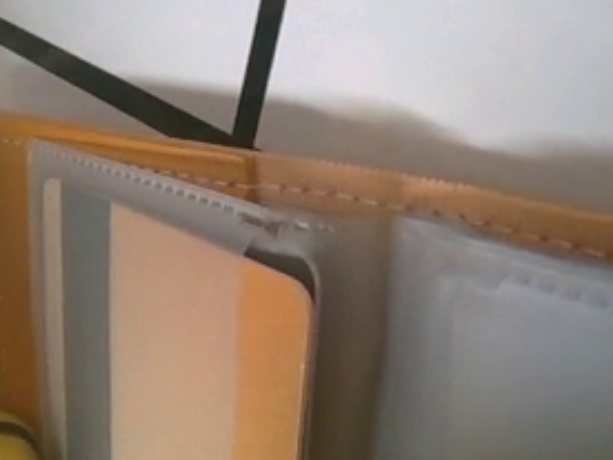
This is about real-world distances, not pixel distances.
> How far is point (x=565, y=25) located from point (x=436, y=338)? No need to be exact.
About 3cm
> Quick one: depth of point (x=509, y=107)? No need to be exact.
About 8cm
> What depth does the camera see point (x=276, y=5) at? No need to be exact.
About 10cm
